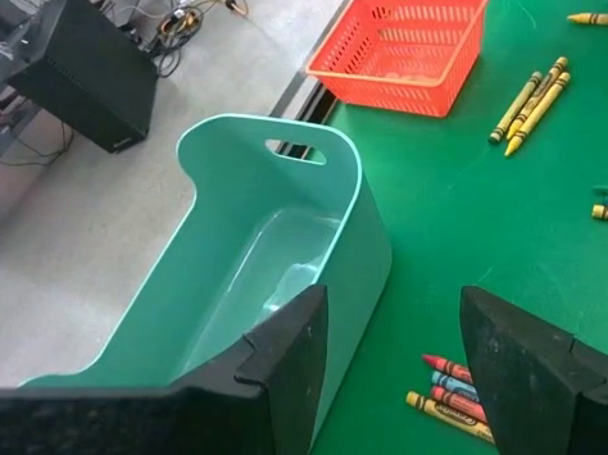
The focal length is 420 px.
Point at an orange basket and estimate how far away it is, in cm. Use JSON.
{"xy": [407, 54], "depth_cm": 44.6}
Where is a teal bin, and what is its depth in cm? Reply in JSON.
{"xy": [264, 273], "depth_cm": 38.7}
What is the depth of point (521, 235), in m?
0.313
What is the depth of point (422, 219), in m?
0.353
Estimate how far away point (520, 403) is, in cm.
7.5
